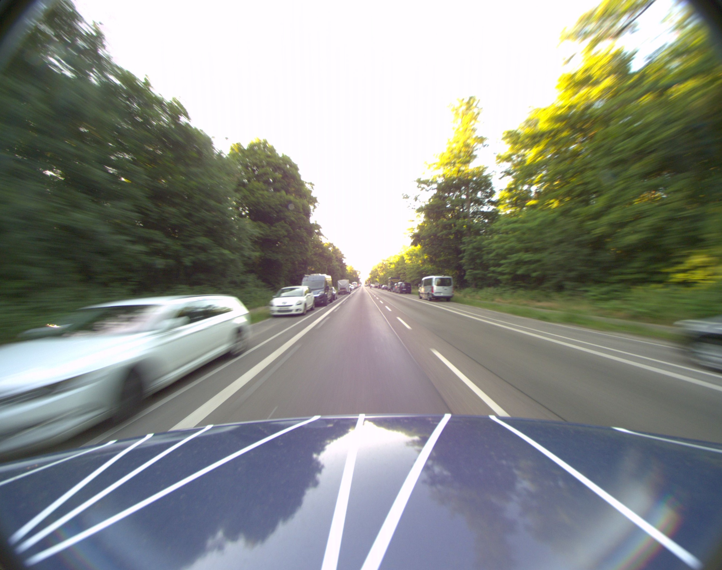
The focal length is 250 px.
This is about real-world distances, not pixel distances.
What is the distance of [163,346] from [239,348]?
2.36m

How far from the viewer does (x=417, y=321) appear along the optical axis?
11205 millimetres

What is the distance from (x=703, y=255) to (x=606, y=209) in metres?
5.02

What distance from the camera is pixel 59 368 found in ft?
9.01

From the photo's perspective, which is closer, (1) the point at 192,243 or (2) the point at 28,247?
(2) the point at 28,247

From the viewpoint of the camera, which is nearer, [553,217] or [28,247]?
[28,247]

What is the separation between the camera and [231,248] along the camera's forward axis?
697 inches

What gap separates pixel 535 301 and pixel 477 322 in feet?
35.4

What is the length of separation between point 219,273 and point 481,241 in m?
26.0

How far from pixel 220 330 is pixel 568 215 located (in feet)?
71.2

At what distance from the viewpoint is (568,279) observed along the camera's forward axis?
15757 millimetres

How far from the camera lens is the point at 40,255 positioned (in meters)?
8.09

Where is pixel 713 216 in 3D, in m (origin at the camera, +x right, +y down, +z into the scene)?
(13.61, -2.78, 9.83)

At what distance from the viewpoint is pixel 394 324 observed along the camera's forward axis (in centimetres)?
1017

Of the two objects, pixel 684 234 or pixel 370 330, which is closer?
pixel 370 330

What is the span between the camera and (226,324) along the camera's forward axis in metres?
5.43

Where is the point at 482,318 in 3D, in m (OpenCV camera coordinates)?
(5.92, 1.53, 12.52)

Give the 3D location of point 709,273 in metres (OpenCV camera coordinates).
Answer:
(14.64, -0.59, 10.69)

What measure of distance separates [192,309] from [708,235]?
1762cm

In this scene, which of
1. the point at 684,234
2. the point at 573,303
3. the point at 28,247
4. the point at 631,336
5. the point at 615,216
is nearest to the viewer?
the point at 28,247

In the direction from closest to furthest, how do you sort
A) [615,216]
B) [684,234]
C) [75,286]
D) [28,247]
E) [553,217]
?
[28,247]
[75,286]
[684,234]
[615,216]
[553,217]

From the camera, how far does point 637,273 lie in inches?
517

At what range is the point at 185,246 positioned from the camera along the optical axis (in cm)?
1593
